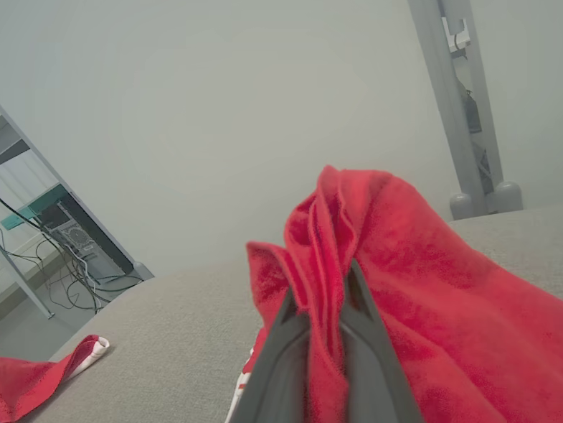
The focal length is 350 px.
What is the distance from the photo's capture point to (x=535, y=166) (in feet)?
1.69

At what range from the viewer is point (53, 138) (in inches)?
37.15

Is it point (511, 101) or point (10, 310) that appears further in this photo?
point (10, 310)

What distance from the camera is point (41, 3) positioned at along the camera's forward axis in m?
0.73

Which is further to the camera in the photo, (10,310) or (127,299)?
(10,310)

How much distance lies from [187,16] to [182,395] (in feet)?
1.91

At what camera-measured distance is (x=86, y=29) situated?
71.9 cm

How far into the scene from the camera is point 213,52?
0.64 m

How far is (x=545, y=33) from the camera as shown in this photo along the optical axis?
0.43 metres

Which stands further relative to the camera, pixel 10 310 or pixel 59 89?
pixel 10 310

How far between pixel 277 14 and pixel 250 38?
0.06 m

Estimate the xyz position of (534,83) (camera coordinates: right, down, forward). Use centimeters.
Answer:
(35.1, -17.9, 46.1)

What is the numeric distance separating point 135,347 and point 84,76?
616 millimetres

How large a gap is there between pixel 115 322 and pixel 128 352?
121 mm

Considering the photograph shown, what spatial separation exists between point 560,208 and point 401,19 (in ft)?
1.13

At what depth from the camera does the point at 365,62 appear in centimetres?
54.3

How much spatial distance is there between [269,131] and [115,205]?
1.790 feet

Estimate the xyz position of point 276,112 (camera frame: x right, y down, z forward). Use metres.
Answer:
(-0.007, -0.176, 0.651)

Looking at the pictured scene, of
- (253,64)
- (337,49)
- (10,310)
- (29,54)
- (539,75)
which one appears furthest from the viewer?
(10,310)

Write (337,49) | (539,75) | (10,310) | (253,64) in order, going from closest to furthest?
(539,75)
(337,49)
(253,64)
(10,310)

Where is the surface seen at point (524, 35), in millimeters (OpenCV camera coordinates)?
(319, -233, 440)

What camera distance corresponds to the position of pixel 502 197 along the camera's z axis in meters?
0.56

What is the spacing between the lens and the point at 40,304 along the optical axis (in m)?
1.77
